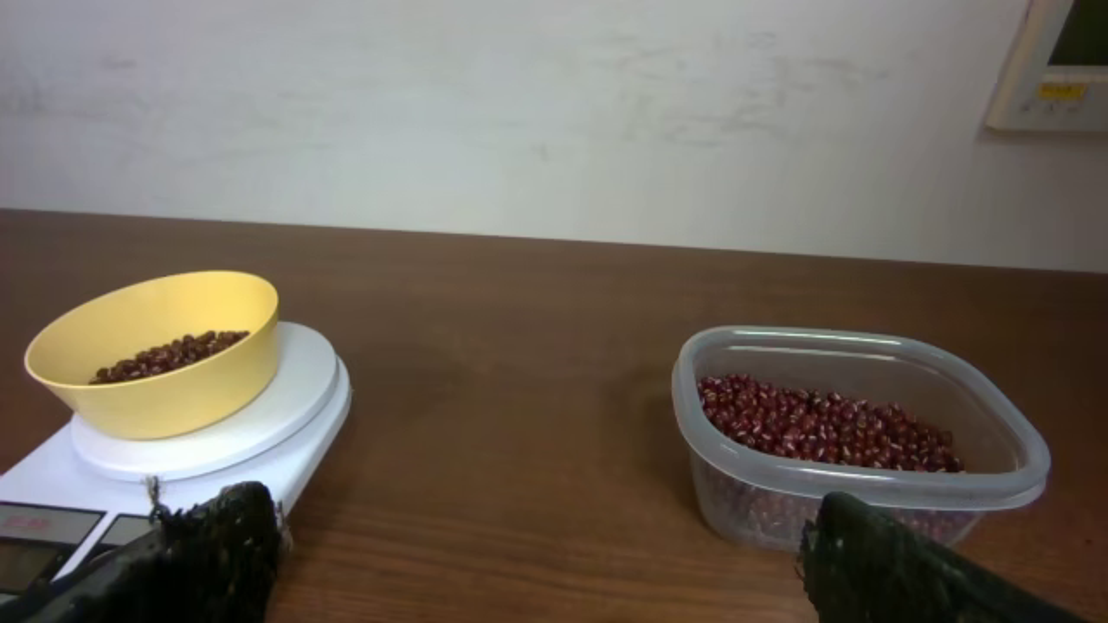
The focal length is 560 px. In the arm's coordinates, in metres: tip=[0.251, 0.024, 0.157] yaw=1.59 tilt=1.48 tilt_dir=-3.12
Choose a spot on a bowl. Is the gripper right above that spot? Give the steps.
Bowl: at (163, 405)
Going straight down, the gripper lands: below the image
Error right in the image ≈ -0.191 m
Error up in the image ≈ 0.149 m
Image right, in the arm's axes = (cos(yaw), sin(yaw)) = (cos(1.59), sin(1.59)) = (-0.019, 1.000)
Image up, in the arm's axes = (-sin(yaw), cos(yaw)) = (-1.000, -0.019)
Move = error right × image right + error up × image up = -0.191 × (-0.019, 1.000) + 0.149 × (-1.000, -0.019) = (-0.145, -0.194) m
Target = tip + move = (0.251, 0.024) + (-0.145, -0.194) = (0.106, -0.170) m
Length of the move = √((-0.145)² + (-0.194)²) = 0.242 m
Lined up (within 0.02 m)? 0.242 ≥ 0.02, so no
